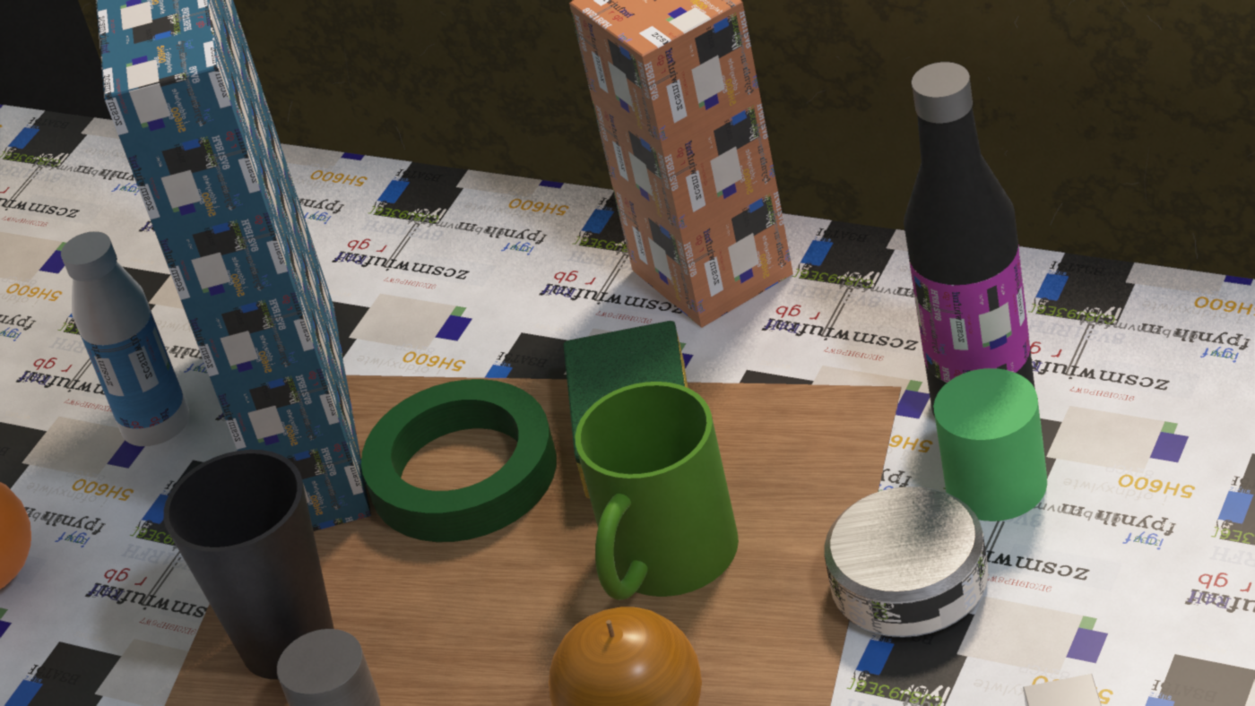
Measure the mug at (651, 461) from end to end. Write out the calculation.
Real size ≈ 11.7 cm
Opposite edges: (639, 384), (674, 595)
Apparent size = √((674 - 639)² + (595 - 384)²) = 214 px
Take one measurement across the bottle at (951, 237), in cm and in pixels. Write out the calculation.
Real size ≈ 5.9 cm
Opposite edges: (906, 244), (1015, 228)
Apparent size = √((1015 - 906)² + (244 - 228)²) = 110 px
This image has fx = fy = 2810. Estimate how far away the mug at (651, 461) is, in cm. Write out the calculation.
Depth = focal length × real size / apparent size = 2810 × 11.7 / 214 = 153.6 cm
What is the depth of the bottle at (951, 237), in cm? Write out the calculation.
Depth = focal length × real size / apparent size = 2810 × 5.9 / 110 = 150.7 cm
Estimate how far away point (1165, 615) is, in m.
1.470
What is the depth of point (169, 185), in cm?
146.2
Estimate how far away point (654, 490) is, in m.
1.490
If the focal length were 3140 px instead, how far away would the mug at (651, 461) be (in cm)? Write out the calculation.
Depth = focal length × real size / apparent size = 3140 × 11.7 / 214 = 171.7 cm
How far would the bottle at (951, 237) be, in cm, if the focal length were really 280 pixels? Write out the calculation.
Depth = focal length × real size / apparent size = 280 × 5.9 / 110 = 15.0 cm
